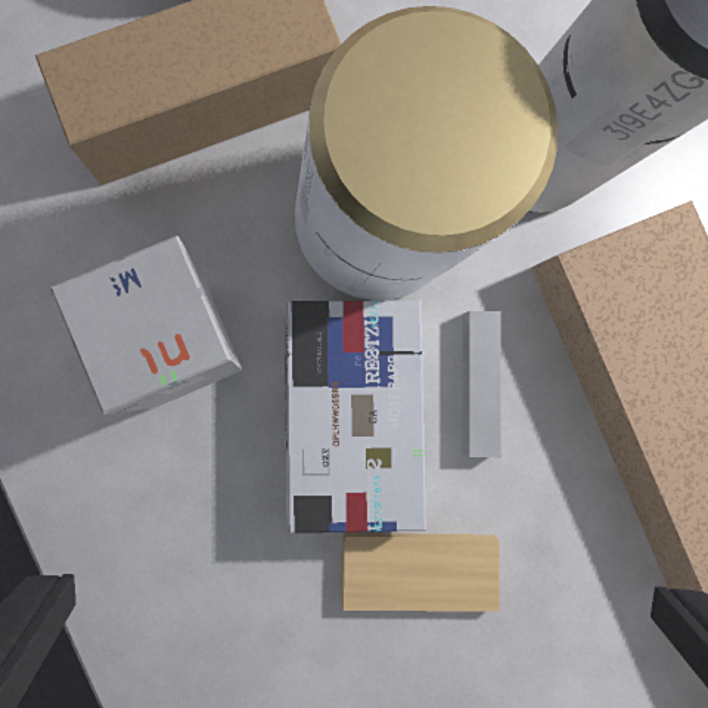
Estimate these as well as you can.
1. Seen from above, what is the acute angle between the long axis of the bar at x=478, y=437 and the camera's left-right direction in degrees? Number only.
90
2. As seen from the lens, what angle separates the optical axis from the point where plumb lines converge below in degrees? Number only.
8
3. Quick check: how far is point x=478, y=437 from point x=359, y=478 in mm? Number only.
58
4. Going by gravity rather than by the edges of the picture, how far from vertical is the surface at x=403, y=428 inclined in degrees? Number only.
90
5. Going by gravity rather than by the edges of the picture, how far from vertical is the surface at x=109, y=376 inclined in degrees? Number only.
90
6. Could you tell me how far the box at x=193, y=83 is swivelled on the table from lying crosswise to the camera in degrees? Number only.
22
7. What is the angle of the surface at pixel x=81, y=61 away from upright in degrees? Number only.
90
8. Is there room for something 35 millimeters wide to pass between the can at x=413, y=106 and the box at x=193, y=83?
No
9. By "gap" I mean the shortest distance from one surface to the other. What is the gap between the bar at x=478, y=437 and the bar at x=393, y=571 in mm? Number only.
35
